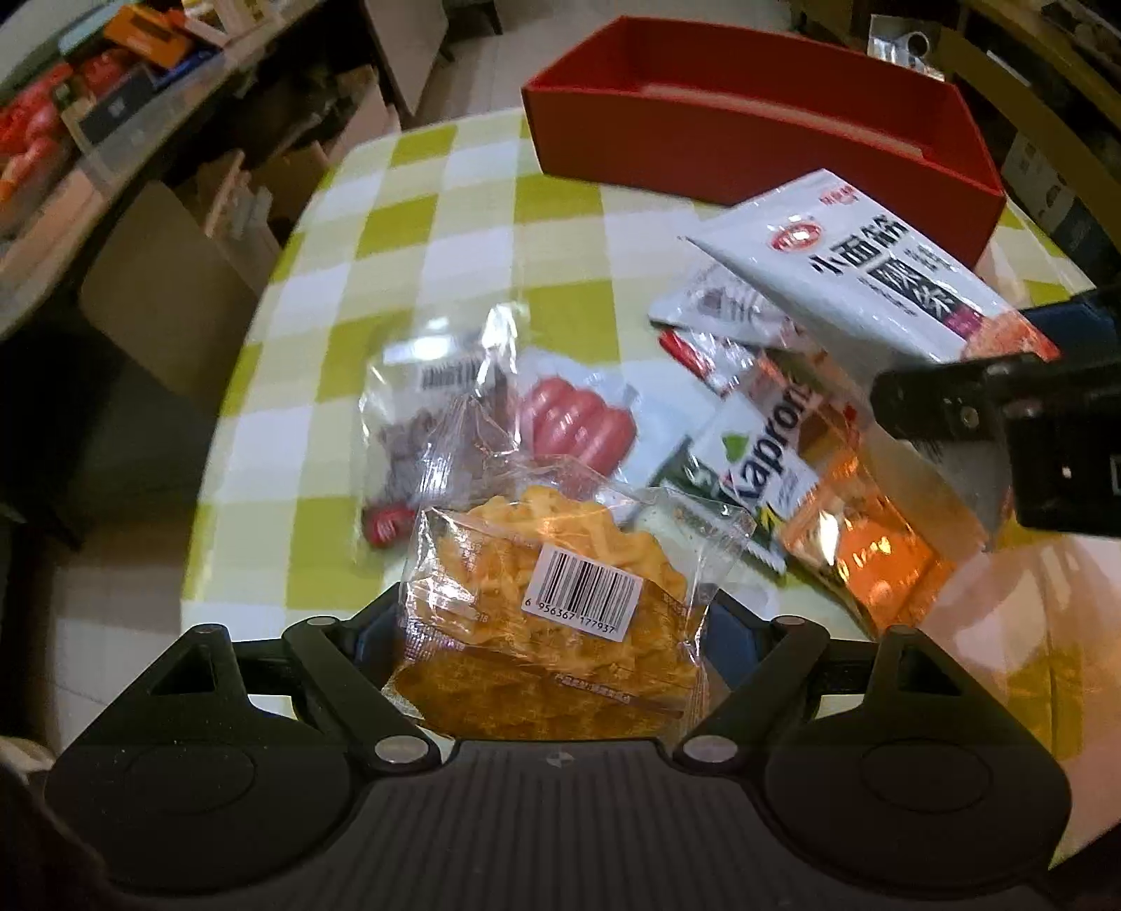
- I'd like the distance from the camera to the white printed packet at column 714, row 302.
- About 22.3 cm.
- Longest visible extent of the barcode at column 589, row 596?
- About 2.6 cm.
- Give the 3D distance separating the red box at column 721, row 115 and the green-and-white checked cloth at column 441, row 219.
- About 18.4 cm.
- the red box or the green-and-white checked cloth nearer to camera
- The red box.
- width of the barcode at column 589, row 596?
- About 1.6 cm.
